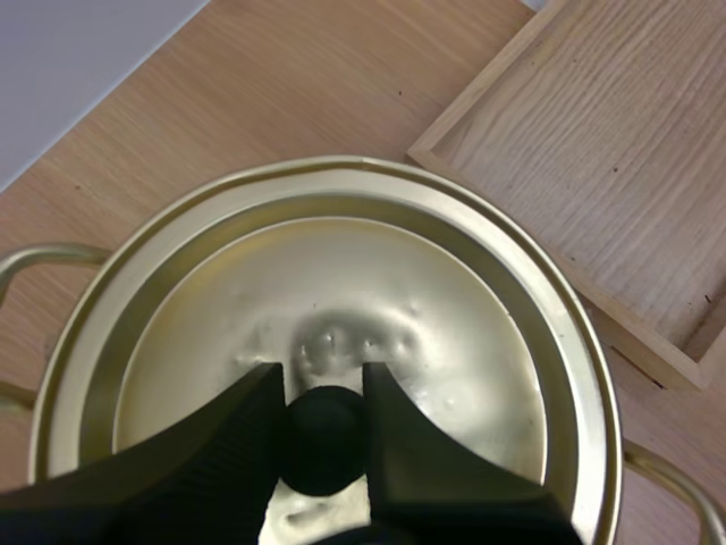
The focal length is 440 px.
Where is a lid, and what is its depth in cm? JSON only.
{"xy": [326, 266], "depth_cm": 14.0}
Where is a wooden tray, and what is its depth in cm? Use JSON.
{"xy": [588, 131], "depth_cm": 21.8}
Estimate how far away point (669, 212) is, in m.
0.209
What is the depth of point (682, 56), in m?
0.226
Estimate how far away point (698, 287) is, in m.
0.202
